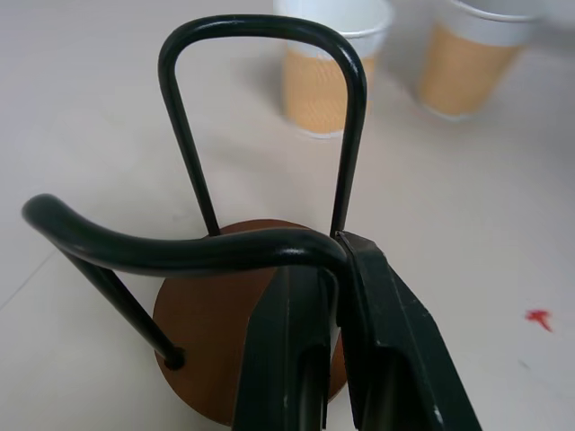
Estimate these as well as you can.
the point at (120, 246) depth estimate:
60mm.
depth to the point at (39, 262):
206mm.
estimated 3D distance, the point at (312, 306) to the point at (251, 200):
172mm.
depth at the point at (269, 120):
281mm.
the point at (312, 306) z distance from camera:
66mm.
closer one (the point at (251, 200), the point at (93, 228)):
The point at (93, 228).
